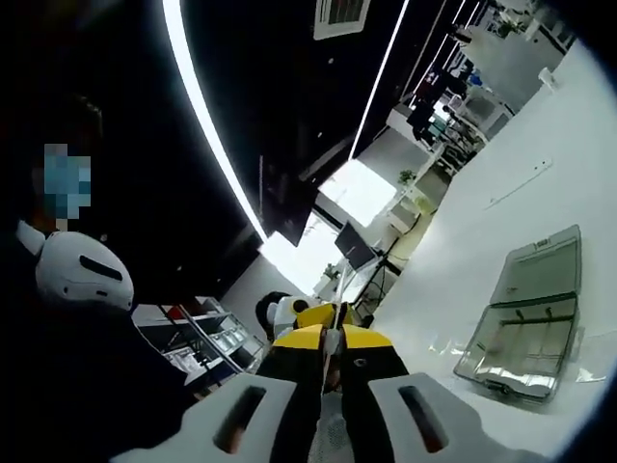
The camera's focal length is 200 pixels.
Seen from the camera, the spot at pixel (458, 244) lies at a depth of 55.1 cm.
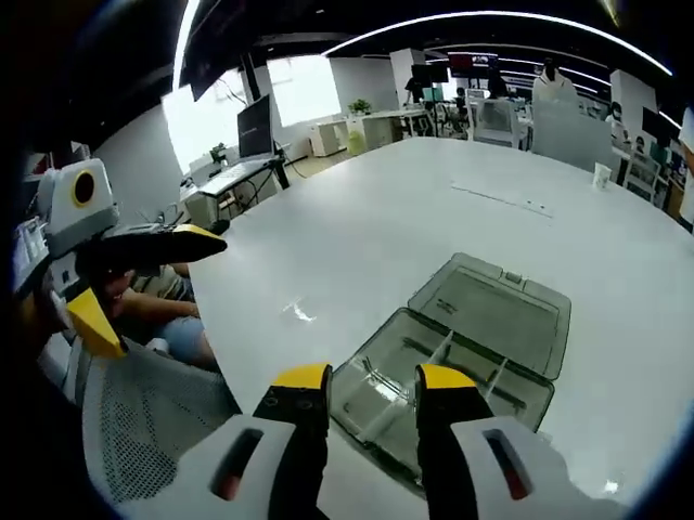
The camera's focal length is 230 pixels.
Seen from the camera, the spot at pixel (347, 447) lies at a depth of 15.3 cm.
